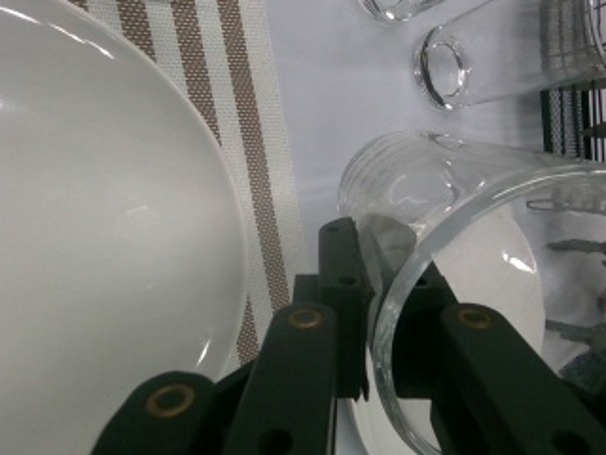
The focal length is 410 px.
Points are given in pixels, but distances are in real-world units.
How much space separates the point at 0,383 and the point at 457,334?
0.538 ft

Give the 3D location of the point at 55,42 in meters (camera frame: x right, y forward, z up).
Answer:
(-0.089, 0.152, 0.067)

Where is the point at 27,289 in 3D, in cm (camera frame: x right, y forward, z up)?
(-10.2, 15.7, -2.3)

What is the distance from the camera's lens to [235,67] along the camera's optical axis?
202 mm

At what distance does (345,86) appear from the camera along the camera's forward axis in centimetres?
24.2

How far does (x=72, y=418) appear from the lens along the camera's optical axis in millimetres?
162

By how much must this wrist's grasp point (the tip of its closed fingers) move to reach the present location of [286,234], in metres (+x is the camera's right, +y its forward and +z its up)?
(-0.024, 0.109, 0.004)

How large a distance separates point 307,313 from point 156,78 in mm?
132

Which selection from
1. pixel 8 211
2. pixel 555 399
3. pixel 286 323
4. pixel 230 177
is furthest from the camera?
pixel 230 177

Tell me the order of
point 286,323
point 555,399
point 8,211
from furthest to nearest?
1. point 8,211
2. point 286,323
3. point 555,399

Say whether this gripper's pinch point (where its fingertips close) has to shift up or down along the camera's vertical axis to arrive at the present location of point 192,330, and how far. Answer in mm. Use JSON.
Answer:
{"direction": "down", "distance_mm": 38}

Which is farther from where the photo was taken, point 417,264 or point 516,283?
point 516,283

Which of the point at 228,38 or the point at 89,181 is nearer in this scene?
the point at 89,181

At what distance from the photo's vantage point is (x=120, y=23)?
0.173 m

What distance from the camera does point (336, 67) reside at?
0.238 metres

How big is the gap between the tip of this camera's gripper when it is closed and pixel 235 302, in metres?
0.091

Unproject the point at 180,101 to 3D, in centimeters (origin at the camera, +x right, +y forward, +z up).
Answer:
(-5.0, 17.1, 5.2)

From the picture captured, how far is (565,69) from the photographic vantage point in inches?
8.11

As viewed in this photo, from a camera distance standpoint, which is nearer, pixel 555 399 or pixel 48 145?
pixel 555 399

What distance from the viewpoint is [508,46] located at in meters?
0.223

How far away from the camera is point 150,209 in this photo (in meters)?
0.179

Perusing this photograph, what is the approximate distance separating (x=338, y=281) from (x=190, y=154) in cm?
11.7

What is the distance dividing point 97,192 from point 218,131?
61 mm

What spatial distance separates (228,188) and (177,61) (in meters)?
0.062

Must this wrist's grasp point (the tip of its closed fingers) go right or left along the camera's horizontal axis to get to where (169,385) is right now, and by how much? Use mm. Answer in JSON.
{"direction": "left", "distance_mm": 35}

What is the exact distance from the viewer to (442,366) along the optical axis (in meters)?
0.073

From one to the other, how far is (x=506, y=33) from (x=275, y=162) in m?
0.147
